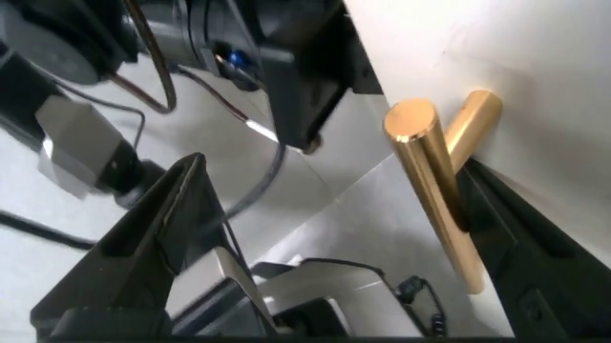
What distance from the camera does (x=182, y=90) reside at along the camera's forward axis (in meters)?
0.630

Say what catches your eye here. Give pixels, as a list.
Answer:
- handle [434,181]
